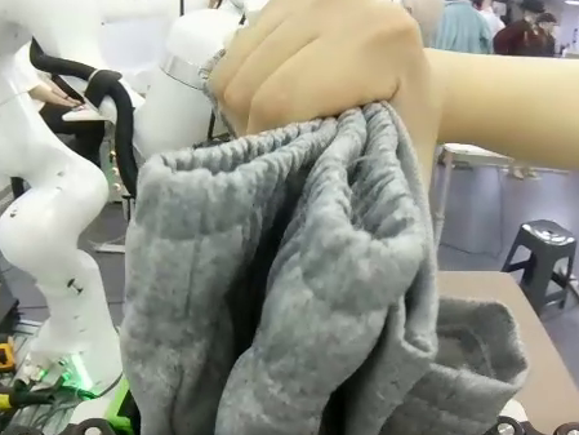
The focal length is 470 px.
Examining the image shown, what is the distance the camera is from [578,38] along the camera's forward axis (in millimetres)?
5340

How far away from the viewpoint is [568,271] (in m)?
2.162

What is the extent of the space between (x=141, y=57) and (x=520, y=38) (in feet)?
9.884

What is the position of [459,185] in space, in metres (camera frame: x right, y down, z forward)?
(1.426, -0.271, 3.742)

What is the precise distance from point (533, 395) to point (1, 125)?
94.2 centimetres

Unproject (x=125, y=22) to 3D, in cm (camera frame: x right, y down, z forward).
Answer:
(-89.9, -106.0, 229.7)

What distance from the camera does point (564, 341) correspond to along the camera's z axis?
1.953 m

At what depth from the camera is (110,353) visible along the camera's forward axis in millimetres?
801

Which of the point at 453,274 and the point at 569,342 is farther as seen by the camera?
the point at 569,342

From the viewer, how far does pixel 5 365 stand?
77.6 cm

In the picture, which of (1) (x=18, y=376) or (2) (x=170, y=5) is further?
(2) (x=170, y=5)

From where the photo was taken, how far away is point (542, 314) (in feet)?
7.097

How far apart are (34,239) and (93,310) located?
20.1cm

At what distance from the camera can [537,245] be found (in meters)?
2.062

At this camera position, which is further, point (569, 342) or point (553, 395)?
point (569, 342)

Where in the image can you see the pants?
[302, 322]

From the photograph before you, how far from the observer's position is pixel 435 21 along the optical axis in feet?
12.033

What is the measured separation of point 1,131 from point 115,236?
2.388 m
